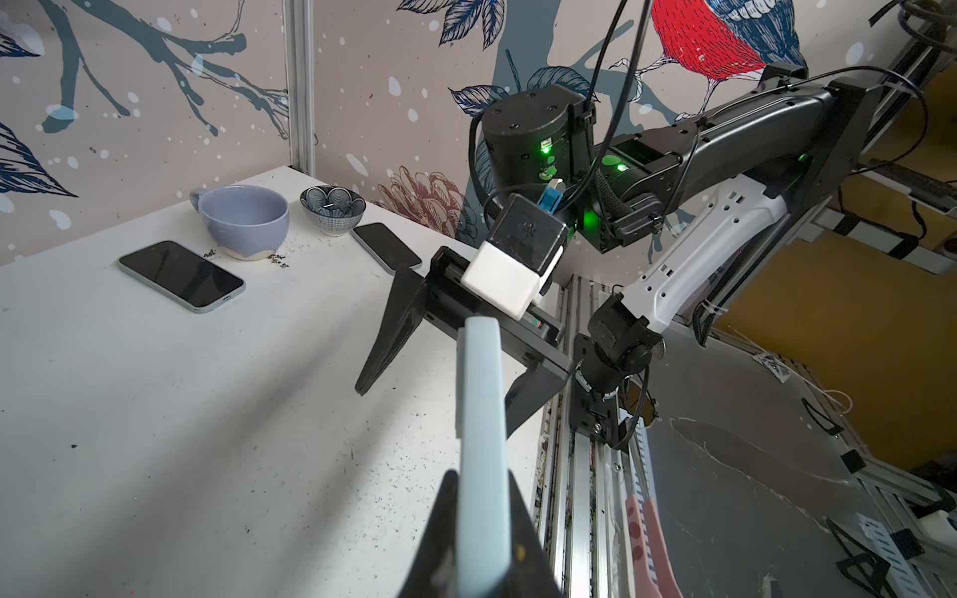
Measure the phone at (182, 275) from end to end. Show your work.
True size ≈ 15.0 cm
Edge pixels: (137, 250), (226, 300)
Apparent size = sqrt((226 - 137)^2 + (300 - 250)^2) = 102 px
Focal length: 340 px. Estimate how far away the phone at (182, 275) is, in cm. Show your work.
Depth = focal length * true size / apparent size = 340 * 15.0 / 102 = 50.0 cm
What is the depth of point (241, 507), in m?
0.31
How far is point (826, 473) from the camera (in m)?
0.55
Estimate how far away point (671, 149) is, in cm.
28.9
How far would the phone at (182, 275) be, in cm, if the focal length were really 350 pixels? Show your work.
Depth = focal length * true size / apparent size = 350 * 15.0 / 102 = 51.5 cm
